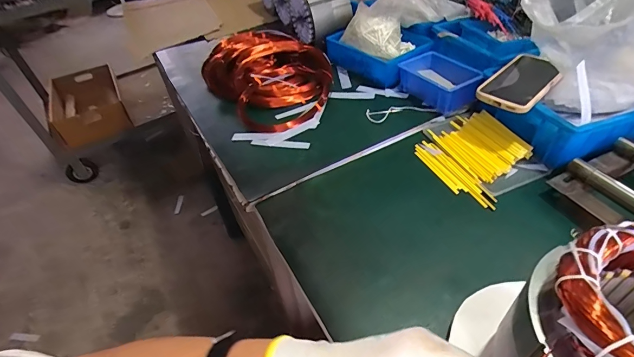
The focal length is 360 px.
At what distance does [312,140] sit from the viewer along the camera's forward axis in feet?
2.12

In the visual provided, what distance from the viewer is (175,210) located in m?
1.63

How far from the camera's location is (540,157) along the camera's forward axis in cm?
56.5

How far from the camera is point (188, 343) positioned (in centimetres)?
30.9

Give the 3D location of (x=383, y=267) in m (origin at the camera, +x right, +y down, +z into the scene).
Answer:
(0.086, 0.114, 0.458)

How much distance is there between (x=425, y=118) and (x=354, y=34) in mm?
259

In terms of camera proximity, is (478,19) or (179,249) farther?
(179,249)

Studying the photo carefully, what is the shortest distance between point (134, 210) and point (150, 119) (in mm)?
476

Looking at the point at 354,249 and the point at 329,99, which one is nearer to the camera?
the point at 354,249

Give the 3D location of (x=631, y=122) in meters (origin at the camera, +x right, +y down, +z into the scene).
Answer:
(0.465, -0.082, 0.526)

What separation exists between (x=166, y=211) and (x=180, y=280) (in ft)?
1.20

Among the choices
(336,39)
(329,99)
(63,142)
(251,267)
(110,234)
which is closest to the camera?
(329,99)

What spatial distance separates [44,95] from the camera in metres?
2.13

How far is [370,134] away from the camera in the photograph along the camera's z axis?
645 mm

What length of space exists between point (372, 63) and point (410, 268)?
0.47 m

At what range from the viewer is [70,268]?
4.989 feet

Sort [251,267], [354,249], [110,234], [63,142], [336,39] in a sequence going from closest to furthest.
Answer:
[354,249] → [336,39] → [251,267] → [110,234] → [63,142]

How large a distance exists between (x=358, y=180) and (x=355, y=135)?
105mm

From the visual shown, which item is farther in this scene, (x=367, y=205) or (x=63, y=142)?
(x=63, y=142)

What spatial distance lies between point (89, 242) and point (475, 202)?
1637 millimetres

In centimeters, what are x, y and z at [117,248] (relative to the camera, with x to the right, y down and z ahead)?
(-85.2, 30.0, 152.1)

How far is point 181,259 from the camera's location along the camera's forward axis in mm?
1396

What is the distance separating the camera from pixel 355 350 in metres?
0.24
